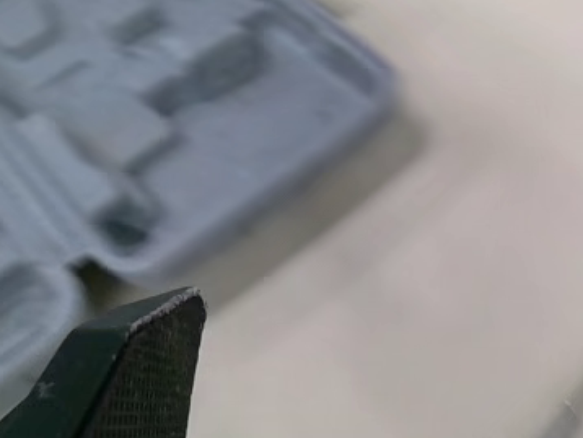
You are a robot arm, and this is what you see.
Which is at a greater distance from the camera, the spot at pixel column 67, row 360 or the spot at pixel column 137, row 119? the spot at pixel column 137, row 119
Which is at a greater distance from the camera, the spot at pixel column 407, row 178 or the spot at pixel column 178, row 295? the spot at pixel column 407, row 178
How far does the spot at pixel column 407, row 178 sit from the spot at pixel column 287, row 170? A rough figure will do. 43 mm
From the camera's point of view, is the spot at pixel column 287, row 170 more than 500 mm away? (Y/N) N
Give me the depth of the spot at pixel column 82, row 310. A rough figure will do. 195 mm
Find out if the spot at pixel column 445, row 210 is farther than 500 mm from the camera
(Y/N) N
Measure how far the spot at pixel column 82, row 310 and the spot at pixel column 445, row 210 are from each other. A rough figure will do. 118 mm
